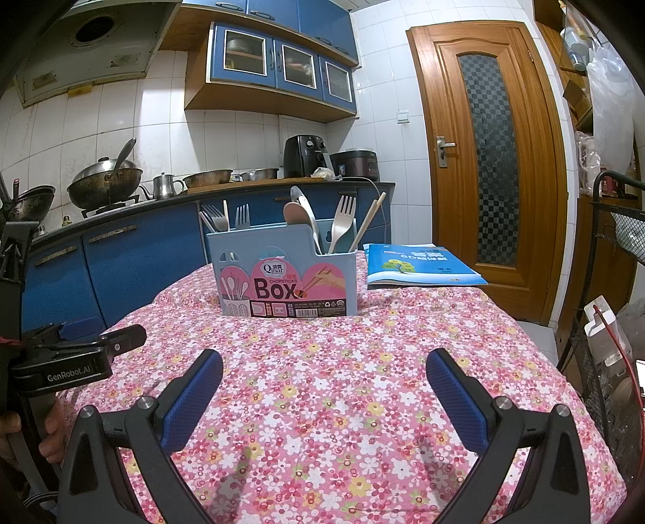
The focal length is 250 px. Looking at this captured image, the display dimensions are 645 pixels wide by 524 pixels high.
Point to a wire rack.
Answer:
(623, 230)

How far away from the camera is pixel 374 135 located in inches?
57.76

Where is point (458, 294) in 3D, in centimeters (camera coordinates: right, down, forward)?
(19.1, 2.0, 31.4)

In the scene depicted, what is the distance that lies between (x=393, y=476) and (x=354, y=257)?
0.223 meters

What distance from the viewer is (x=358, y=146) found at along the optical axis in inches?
61.97

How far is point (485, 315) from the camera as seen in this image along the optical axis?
0.806ft

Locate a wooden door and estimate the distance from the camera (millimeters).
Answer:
(487, 168), 1030 millimeters

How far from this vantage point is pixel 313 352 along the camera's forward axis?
0.226m

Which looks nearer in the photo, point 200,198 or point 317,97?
point 200,198

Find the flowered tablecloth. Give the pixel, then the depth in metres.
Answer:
(322, 363), 0.209 metres

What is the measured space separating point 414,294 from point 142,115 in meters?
1.361

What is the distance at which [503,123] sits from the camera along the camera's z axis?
87.0cm

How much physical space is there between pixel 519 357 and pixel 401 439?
0.456ft

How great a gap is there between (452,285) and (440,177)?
113.0cm

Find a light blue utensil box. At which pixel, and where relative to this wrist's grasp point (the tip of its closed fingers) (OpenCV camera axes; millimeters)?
[284, 277], offset (-46, -39, 155)

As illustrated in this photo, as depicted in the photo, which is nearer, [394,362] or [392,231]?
[394,362]

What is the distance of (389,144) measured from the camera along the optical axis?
1428mm

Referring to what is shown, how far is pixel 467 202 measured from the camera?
115.5 cm

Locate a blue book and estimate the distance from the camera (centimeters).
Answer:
(415,266), 42.7 centimeters

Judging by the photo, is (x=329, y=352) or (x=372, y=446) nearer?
(x=372, y=446)

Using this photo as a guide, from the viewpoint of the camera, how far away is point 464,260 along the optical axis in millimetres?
1269

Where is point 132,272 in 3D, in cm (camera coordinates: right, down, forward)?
(-53.3, -2.1, 54.1)
